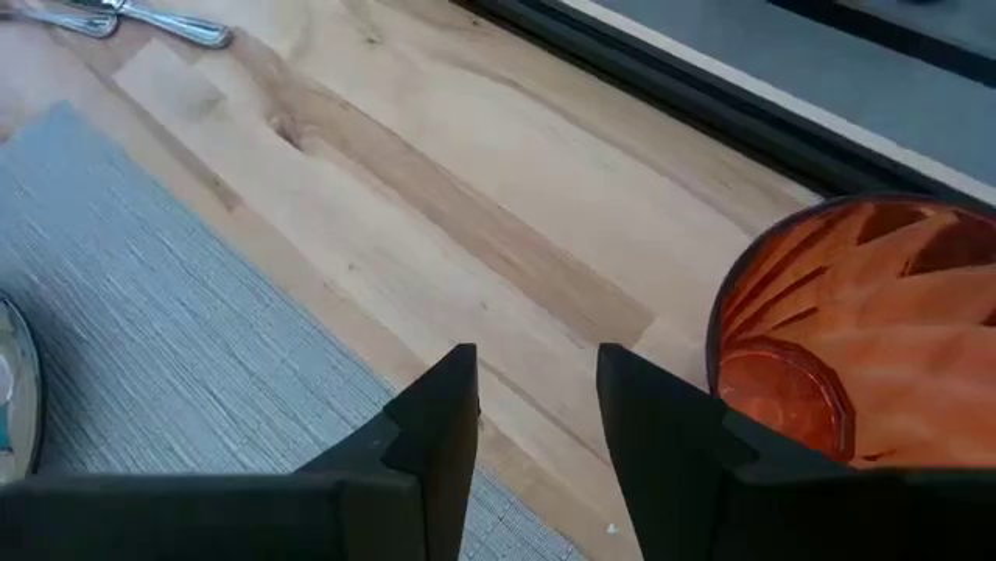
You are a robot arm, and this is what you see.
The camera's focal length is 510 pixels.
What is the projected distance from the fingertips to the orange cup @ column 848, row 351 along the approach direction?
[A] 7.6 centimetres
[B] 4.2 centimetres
[A]
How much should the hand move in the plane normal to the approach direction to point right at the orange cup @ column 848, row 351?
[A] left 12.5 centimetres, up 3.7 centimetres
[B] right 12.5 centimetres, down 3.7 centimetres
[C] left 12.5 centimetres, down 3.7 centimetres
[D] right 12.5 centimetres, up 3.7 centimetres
[B]
